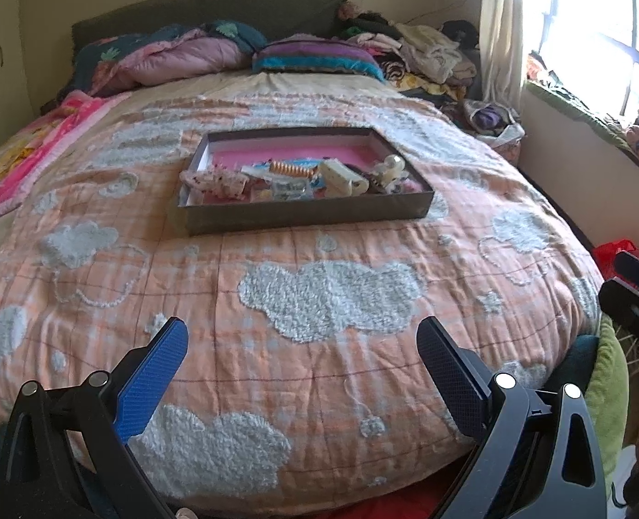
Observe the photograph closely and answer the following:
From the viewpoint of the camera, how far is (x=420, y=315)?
9.85 inches

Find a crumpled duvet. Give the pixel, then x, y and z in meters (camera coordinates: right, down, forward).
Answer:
[190, 53], at (-0.592, -0.967, 0.961)

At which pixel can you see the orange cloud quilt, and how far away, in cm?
(291,354), 21.6 cm

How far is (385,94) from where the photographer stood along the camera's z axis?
0.877 meters

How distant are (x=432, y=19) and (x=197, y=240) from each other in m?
2.485

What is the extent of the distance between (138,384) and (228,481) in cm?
16.6

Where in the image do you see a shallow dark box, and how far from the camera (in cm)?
(301, 215), 30.3 cm

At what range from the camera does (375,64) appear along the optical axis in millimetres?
1135

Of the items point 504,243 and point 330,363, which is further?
point 504,243

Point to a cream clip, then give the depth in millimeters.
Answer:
(340, 176), 327 millimeters

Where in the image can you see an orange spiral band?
[291,167]

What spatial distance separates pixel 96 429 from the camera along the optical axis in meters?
0.042

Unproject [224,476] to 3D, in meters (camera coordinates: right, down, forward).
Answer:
(-0.069, 0.170, 0.161)

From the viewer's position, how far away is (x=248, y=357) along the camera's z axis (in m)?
0.209

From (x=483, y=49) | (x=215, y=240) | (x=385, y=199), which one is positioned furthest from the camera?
(x=483, y=49)

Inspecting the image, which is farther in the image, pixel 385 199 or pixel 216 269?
pixel 385 199

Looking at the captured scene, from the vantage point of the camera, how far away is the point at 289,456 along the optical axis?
17.5cm

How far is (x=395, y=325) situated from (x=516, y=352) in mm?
144

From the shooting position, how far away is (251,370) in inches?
7.99

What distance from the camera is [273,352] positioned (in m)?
0.215

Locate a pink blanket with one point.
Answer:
[12,167]

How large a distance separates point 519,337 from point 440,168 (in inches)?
12.33

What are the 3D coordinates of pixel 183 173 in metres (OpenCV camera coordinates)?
(-0.161, -0.102, 0.298)
